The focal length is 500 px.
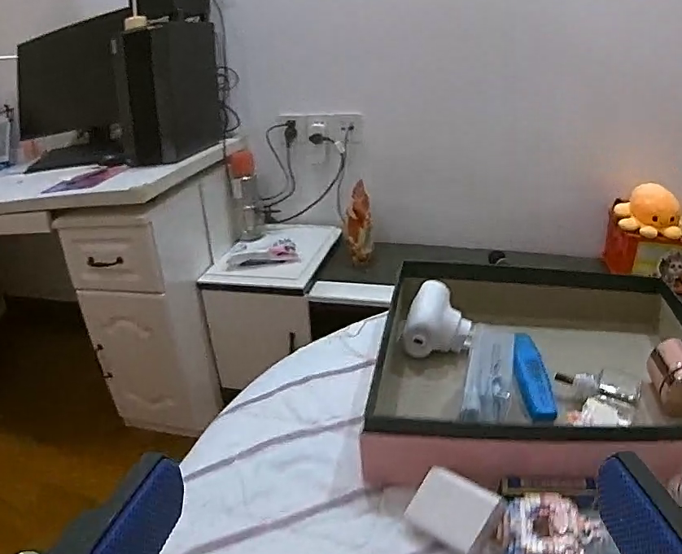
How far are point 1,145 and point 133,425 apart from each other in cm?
128.6

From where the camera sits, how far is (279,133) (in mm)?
1453

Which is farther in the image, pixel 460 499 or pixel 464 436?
pixel 464 436

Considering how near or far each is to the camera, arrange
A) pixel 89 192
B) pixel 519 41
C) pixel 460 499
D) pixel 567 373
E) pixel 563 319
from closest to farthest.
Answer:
pixel 460 499
pixel 567 373
pixel 563 319
pixel 89 192
pixel 519 41

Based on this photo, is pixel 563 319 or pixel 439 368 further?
pixel 563 319

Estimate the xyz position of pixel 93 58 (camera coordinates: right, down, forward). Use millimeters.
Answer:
(-768, -673, 1303)

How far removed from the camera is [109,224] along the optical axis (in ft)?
3.534

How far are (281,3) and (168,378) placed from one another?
108.8 cm

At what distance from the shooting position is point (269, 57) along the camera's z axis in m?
1.370

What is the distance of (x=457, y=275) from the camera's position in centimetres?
49.2

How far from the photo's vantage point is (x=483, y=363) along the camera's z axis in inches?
12.88

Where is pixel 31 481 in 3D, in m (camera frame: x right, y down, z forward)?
(-0.925, 0.573, 1.180)

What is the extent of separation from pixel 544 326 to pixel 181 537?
0.384 m

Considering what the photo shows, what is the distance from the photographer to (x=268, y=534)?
0.913 ft

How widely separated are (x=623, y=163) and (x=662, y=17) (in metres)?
0.461

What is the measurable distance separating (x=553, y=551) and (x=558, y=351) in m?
0.233

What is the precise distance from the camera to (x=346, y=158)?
1.450 metres

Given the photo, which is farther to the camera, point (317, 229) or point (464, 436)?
point (317, 229)

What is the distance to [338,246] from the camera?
1.482 metres

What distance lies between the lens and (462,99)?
1.302 meters

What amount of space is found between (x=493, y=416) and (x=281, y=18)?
134.1 cm

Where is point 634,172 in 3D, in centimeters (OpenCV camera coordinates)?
(83.7, -31.8, 125.2)

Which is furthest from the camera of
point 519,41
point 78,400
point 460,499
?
point 78,400
